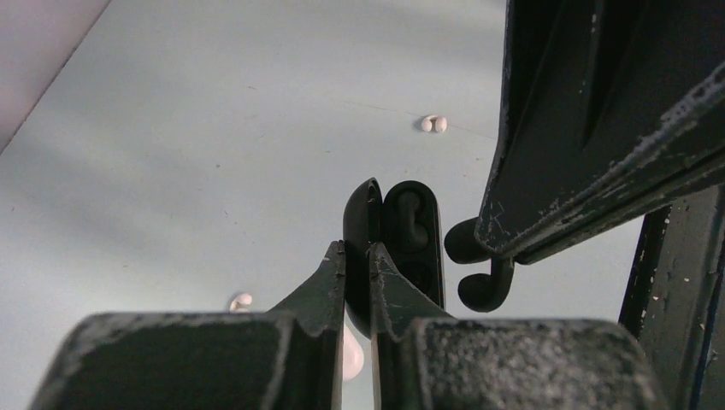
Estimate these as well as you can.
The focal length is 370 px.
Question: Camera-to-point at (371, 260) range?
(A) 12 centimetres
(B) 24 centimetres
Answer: A

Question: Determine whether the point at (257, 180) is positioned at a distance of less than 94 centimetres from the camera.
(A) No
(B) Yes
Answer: B

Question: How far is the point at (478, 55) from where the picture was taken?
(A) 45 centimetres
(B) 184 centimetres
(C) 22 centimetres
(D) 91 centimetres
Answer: A

